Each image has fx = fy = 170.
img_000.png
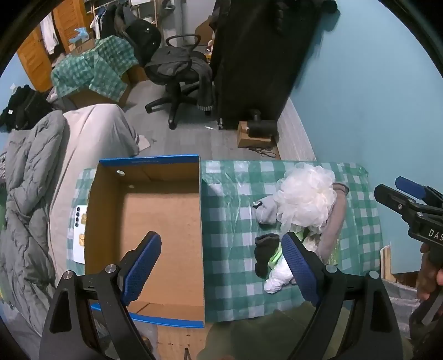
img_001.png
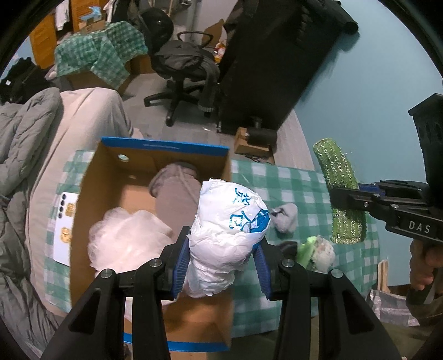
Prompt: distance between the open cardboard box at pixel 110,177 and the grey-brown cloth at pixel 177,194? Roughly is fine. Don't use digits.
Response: sixteen centimetres

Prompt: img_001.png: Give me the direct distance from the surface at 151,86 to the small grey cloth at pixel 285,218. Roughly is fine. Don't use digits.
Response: one hundred seventy-eight centimetres

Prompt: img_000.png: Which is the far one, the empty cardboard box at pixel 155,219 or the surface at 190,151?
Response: the surface at 190,151

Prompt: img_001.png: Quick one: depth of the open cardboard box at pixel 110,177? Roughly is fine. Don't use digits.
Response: twenty-nine centimetres

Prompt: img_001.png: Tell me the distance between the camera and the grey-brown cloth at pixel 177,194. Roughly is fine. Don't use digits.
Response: twenty-five centimetres

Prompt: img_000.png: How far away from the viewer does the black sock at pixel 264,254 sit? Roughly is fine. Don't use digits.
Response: thirty-three centimetres

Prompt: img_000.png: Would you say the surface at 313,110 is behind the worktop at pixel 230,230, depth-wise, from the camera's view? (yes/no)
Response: yes

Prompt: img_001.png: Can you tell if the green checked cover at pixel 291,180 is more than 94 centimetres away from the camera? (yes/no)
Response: no

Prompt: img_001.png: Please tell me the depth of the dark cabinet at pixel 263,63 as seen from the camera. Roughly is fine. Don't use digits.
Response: seventy-three centimetres

